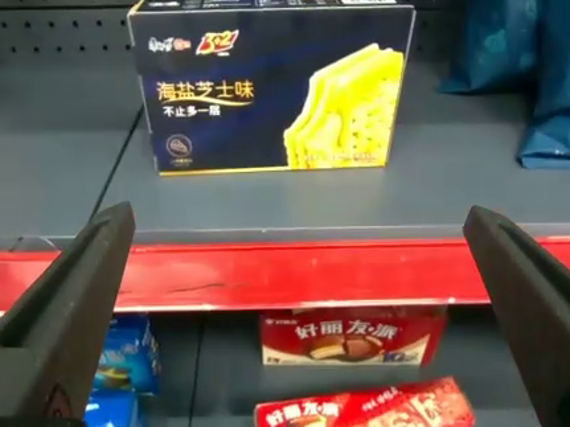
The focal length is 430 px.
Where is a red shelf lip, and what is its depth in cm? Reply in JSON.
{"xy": [288, 274], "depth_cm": 26.7}
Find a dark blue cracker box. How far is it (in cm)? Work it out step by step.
Position in the image: (267, 82)
Edges: (142, 88), (402, 81)
Apparent span = sqrt((402 - 142)^2 + (88 - 81)^2) = 260 px
Actual span ≈ 16.6 cm
Depth = focal length * actual span / apparent span = 430 * 16.6 / 260 = 27.5 cm
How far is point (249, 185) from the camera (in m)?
0.301
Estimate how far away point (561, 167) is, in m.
0.309
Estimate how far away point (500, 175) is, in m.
0.306
